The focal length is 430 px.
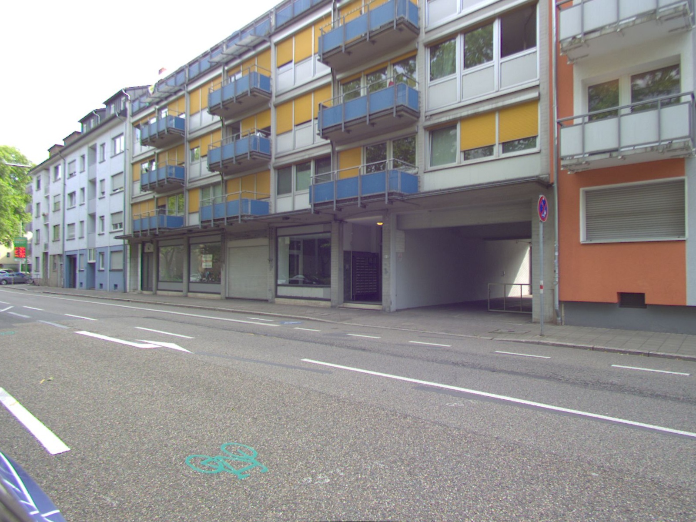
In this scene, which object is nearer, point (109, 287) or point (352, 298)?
point (352, 298)

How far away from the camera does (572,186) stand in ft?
35.9

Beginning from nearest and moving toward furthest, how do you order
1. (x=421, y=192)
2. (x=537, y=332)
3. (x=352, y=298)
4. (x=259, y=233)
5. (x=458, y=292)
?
(x=537, y=332) → (x=421, y=192) → (x=352, y=298) → (x=458, y=292) → (x=259, y=233)

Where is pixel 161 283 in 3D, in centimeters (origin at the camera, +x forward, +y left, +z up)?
(2731, 1158, -137)

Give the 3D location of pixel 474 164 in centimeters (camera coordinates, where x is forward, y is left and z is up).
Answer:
(1296, -381, 282)

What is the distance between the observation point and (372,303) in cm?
1656

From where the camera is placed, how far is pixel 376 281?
1827 cm

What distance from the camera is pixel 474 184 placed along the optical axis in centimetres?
1194

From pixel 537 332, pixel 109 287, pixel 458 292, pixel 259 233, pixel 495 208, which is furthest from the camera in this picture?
pixel 109 287

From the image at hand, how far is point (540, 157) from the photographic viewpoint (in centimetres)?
1166

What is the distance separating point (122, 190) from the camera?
103 feet

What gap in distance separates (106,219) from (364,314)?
27090 millimetres

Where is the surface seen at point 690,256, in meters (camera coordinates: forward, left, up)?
(9.25, -7.46, 0.09)

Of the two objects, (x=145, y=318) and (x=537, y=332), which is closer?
(x=537, y=332)

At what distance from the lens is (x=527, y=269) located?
24.7 m

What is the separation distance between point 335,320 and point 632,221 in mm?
8612

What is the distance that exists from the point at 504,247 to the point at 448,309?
8.61 m

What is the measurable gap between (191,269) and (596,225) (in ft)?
68.7

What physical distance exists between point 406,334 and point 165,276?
21.6 metres

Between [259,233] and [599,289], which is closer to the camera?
[599,289]

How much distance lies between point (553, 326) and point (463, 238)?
27.6 ft

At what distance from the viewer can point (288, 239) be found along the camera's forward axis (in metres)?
19.6

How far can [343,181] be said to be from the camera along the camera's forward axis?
1468 cm
